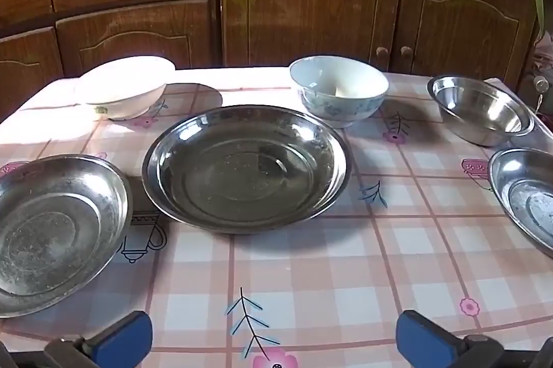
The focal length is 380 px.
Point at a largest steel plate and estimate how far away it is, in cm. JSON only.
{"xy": [245, 169], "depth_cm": 40.5}
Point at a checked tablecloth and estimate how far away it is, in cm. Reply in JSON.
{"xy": [329, 278], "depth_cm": 30.7}
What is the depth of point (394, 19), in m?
0.692
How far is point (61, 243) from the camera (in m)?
0.324
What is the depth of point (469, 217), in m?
0.362
